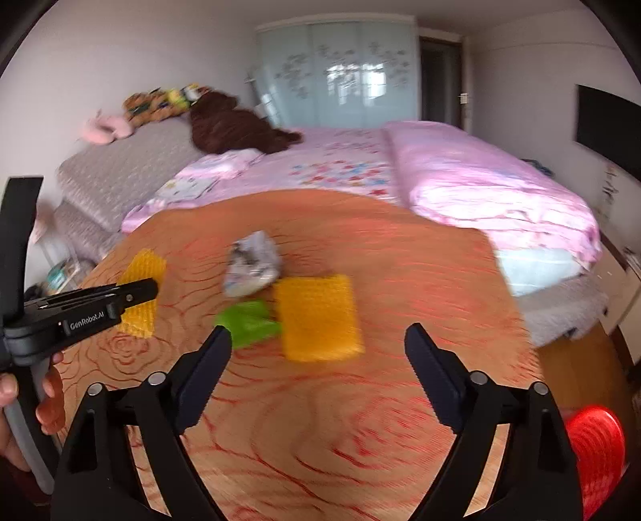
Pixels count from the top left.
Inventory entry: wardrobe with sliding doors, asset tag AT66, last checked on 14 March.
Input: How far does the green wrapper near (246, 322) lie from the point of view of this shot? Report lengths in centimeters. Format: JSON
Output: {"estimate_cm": 18.8}
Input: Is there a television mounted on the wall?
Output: Yes, there is a black television on the right-hand wall.
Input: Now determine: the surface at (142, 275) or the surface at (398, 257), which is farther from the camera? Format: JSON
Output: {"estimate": "surface at (398, 257)"}
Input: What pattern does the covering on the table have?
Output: It has curving, swirling red lines on an orange-tan background.
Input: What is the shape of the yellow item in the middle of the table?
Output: Roughly rectangular
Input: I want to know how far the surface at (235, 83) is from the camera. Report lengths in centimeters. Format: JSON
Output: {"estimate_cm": 220.0}
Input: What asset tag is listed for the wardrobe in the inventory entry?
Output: The wardrobe's asset tag is AT66.
